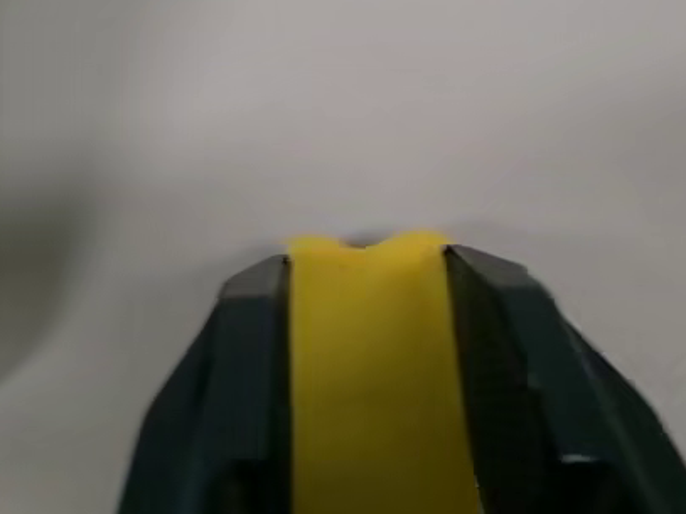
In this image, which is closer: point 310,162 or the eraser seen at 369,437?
eraser seen at 369,437
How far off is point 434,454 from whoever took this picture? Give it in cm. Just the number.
9.1
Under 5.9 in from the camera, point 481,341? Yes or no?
Yes.
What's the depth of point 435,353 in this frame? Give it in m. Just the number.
0.096
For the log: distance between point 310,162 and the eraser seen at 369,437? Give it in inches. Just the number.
2.2
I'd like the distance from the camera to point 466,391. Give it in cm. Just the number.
8.8
